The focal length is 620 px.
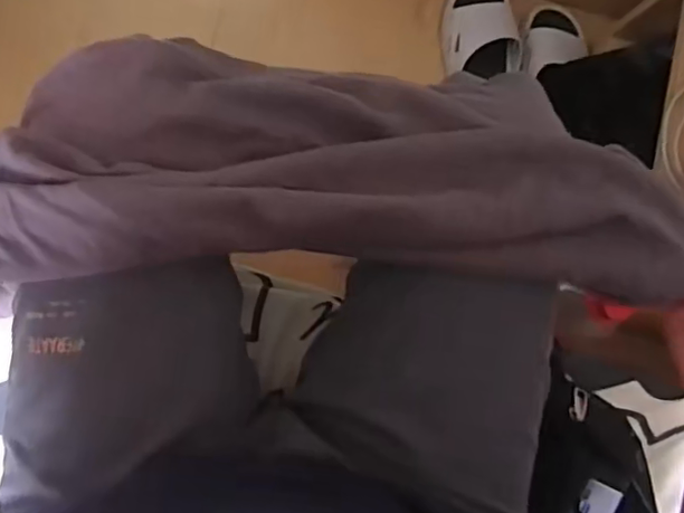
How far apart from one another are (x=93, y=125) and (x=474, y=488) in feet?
1.183

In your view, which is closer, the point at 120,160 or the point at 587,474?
the point at 120,160

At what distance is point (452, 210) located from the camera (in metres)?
0.417

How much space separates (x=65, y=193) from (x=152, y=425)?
0.531 feet

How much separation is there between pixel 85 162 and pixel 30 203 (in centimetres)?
4.1

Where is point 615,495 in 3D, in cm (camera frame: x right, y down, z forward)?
(23.3, 20.5, 54.7)

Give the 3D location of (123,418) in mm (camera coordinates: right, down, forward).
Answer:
(-145, 108, 404)

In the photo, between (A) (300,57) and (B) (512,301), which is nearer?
(B) (512,301)

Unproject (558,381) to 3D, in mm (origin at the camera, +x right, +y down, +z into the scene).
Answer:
(204, 118, 601)

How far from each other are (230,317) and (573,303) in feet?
1.616

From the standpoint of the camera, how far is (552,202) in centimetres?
42.3

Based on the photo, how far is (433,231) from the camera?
0.424m

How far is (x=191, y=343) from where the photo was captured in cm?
42.5

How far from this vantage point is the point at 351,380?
0.464m

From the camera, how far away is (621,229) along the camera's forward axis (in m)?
0.422

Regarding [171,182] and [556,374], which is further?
[556,374]

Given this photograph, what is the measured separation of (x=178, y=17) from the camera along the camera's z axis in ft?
3.206

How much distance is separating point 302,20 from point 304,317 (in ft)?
1.903

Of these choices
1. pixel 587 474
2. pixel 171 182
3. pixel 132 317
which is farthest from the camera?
pixel 587 474

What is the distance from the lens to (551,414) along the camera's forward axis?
57.6 cm

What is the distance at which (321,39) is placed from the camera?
1.006 meters

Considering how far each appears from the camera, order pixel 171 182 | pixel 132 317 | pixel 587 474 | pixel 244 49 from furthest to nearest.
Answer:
pixel 244 49 > pixel 587 474 > pixel 132 317 > pixel 171 182

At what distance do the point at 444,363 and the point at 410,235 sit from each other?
0.099m
